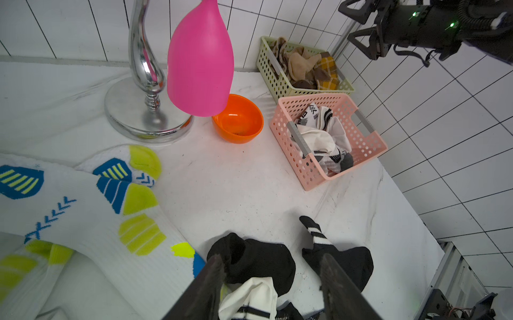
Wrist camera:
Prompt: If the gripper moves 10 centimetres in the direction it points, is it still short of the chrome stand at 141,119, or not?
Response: Yes

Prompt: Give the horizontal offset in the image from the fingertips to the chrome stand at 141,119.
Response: Left by 22.2 centimetres

